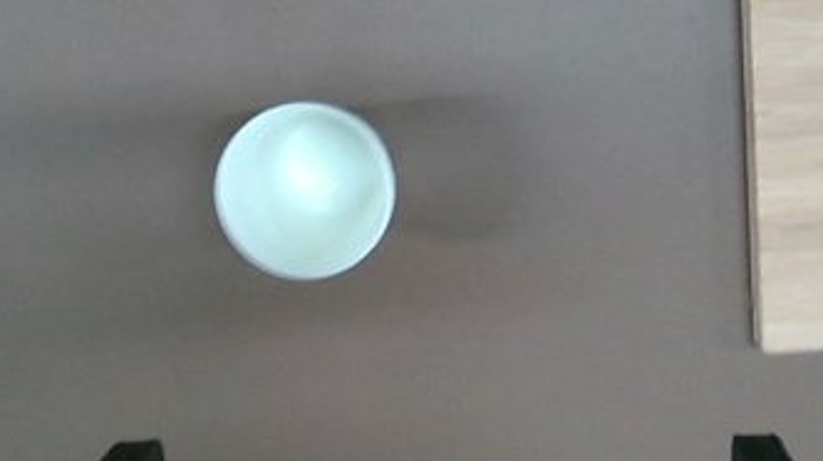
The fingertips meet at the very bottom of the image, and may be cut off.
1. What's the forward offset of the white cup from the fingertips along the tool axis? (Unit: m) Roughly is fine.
0.27
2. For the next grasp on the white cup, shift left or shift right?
left
